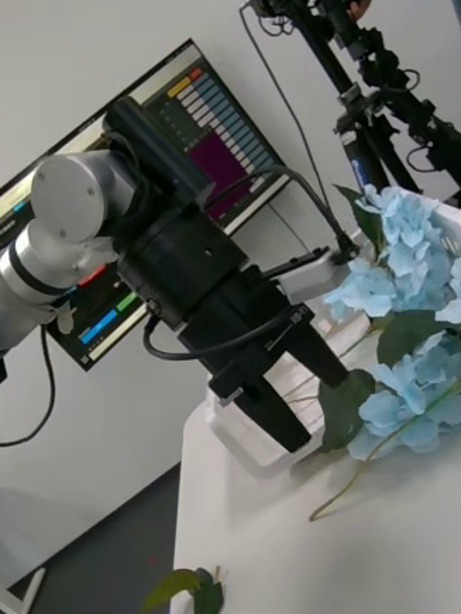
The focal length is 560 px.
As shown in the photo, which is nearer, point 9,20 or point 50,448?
point 9,20

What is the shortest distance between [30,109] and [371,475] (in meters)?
2.192

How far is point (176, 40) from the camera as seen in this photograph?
2.255m

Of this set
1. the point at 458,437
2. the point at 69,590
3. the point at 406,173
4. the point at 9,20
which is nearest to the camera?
the point at 458,437

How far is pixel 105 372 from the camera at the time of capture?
263.8 centimetres

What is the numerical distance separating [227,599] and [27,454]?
2.457 metres

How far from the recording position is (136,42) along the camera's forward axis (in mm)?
2248

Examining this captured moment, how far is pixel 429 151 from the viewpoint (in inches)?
41.42

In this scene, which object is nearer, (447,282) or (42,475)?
(447,282)

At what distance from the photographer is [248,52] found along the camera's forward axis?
7.495 ft

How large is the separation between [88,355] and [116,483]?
1120 mm

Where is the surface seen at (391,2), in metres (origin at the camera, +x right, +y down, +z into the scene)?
(0.615, -1.165, 2.222)

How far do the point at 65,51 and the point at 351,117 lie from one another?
5.092 feet

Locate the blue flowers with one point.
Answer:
[439,324]

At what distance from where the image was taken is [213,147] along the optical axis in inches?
87.25

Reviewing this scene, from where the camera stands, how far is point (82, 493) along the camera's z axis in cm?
283.4

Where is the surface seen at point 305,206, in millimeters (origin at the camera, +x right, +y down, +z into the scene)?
(316, -424, 2407)

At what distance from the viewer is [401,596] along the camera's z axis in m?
0.416
